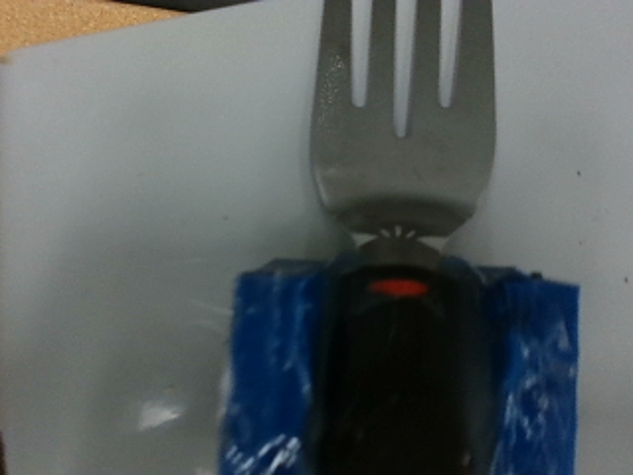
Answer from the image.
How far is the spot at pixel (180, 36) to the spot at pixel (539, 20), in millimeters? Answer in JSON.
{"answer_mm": 90}
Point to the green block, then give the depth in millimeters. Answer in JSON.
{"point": null, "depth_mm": null}
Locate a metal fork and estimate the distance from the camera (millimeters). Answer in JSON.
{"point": [404, 115], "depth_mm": 142}
